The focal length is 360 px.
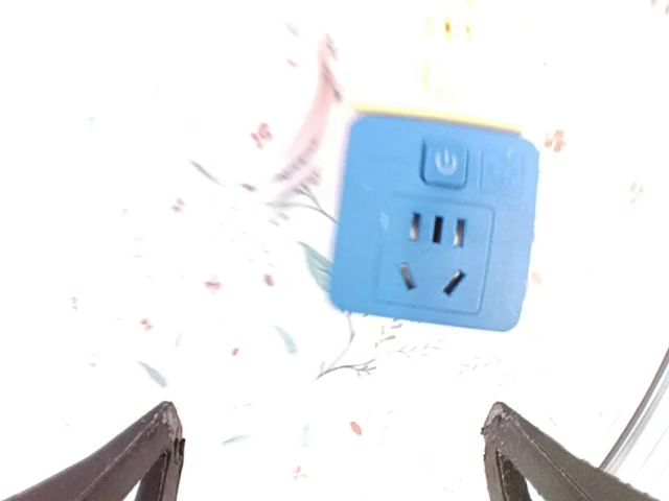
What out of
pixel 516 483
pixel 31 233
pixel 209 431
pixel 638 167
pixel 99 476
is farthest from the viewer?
pixel 31 233

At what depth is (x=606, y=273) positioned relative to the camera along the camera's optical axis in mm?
160

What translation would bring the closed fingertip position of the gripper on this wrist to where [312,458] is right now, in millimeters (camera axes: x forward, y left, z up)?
(101, 12, -80)

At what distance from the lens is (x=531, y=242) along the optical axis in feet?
0.295

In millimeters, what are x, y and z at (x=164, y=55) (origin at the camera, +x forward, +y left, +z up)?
(208, 117, 133)

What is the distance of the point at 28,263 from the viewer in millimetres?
240

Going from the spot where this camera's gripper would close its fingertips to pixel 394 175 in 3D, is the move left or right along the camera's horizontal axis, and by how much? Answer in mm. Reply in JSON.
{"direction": "right", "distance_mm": 17}

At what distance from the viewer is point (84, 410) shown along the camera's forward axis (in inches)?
9.12

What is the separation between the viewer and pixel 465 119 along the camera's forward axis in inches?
6.85

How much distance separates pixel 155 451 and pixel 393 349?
5.31 inches

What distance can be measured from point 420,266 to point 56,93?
0.331m

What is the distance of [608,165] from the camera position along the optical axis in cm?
15.8

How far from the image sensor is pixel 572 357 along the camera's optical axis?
6.48 inches

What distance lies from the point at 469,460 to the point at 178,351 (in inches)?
7.66

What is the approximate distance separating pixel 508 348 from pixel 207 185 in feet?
0.641

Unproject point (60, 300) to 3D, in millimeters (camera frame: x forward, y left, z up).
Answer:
(232, 222, -45)

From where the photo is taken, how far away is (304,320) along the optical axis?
192mm

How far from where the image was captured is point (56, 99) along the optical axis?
0.231m

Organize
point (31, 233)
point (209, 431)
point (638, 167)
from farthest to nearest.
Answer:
1. point (31, 233)
2. point (209, 431)
3. point (638, 167)

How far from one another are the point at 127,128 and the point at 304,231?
0.151 metres

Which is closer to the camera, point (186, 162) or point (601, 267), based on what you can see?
point (601, 267)

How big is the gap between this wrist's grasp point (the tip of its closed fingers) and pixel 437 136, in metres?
0.088

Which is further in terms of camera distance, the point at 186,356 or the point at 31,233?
the point at 31,233

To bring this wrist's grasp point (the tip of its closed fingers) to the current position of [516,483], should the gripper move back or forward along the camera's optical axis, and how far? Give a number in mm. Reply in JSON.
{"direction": "back", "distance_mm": 18}

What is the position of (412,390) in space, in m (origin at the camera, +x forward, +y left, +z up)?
(0.182, -0.045, -0.081)

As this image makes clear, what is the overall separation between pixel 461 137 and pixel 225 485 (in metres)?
0.258

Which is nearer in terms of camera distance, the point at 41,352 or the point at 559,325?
the point at 559,325
